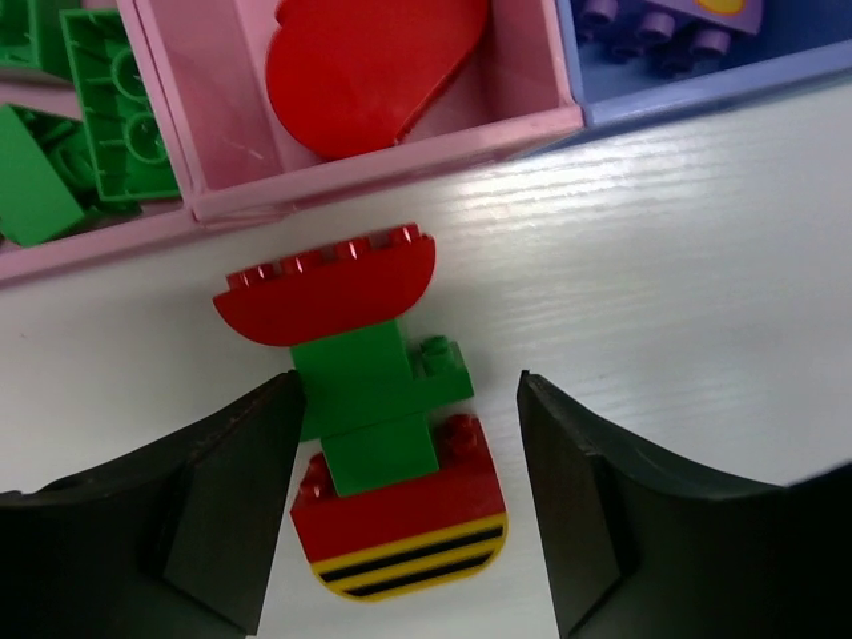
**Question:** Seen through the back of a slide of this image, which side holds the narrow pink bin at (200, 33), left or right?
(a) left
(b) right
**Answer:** b

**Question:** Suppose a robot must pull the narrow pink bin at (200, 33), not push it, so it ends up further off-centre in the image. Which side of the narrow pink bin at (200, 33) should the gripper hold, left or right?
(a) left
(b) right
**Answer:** a

